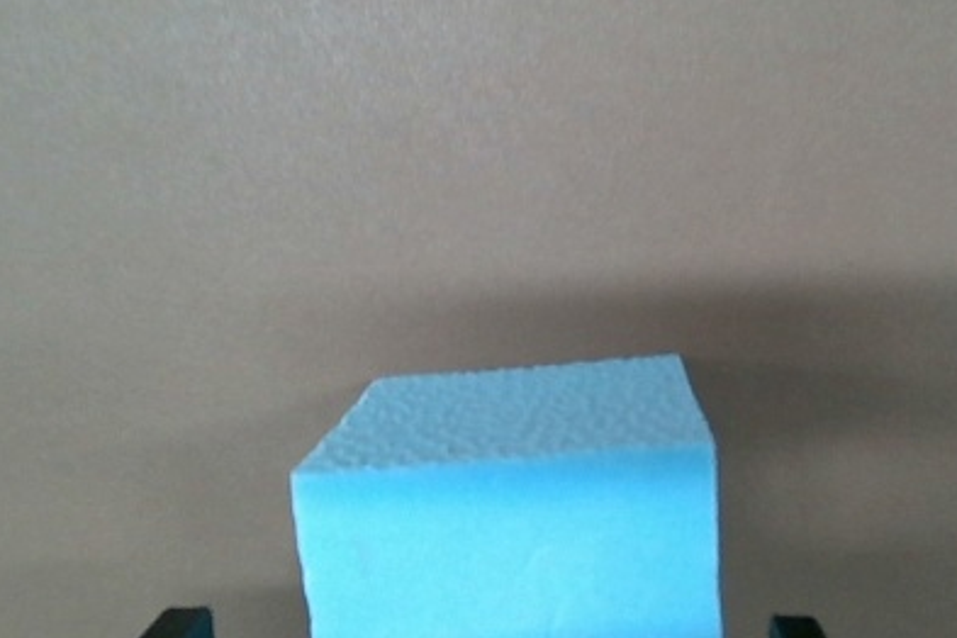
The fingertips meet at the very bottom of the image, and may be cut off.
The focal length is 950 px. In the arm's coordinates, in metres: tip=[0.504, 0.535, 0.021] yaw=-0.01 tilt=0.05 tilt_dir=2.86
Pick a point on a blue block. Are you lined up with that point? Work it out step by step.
Blue block: pixel (510, 524)
Going straight down, the gripper lands at: (499, 634)
Gap right in the image: about 0.006 m
Gap up in the image: about 0.032 m
Image right, in the arm's axes = (cos(yaw), sin(yaw)) = (cos(-0.01), sin(-0.01)) = (1.000, -0.010)
Image up, in the arm's axes = (-sin(yaw), cos(yaw)) = (0.010, 1.000)
Move = gap right * image right + gap up * image up = 0.006 * (1.000, -0.010) + 0.032 * (0.010, 1.000) = (0.006, 0.032) m
New position = tip + move = (0.504, 0.535) + (0.006, 0.032) = (0.510, 0.567) m
Length of the move = sqrt(0.006^2 + 0.032^2) = 0.033 m
Lined up (within 0.02 m)? 0.033 >= 0.02, so no
